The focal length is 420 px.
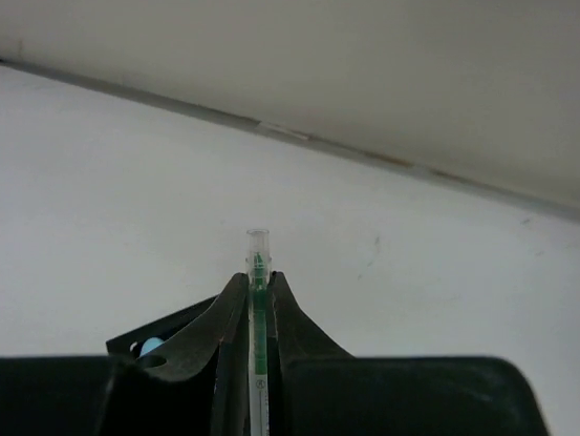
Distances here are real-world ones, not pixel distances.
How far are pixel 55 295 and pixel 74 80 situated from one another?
44.8 cm

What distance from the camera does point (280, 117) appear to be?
0.61 m

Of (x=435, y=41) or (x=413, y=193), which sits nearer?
(x=435, y=41)

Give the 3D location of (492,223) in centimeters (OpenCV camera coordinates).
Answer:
(23.3, 0.6, 48.3)

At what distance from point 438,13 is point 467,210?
0.717 feet

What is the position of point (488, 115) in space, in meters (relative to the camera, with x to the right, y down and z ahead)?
(0.224, -0.116, 0.477)

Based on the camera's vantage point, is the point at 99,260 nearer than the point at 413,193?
Yes

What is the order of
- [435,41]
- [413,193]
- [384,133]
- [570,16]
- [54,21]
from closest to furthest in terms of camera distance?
[570,16], [435,41], [413,193], [384,133], [54,21]

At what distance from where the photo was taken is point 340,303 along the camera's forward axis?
16.54 inches

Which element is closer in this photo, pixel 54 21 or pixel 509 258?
pixel 509 258

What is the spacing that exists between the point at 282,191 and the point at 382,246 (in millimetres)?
142

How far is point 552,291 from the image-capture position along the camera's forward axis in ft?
1.39

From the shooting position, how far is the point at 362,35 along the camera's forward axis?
47.3cm

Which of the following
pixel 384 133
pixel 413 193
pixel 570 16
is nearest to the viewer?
pixel 570 16

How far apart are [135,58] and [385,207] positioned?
0.45m

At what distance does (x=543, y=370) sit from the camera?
0.37 metres

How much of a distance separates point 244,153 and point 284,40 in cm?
15.4

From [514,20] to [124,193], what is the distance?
1.550 feet

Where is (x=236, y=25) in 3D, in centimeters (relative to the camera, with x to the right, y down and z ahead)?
(-6.8, -24.4, 52.9)

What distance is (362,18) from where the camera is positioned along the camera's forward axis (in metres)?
0.46

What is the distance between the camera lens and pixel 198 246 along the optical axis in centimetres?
47.1

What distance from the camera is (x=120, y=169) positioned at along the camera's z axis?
1.835ft

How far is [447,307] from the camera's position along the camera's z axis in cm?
41.4
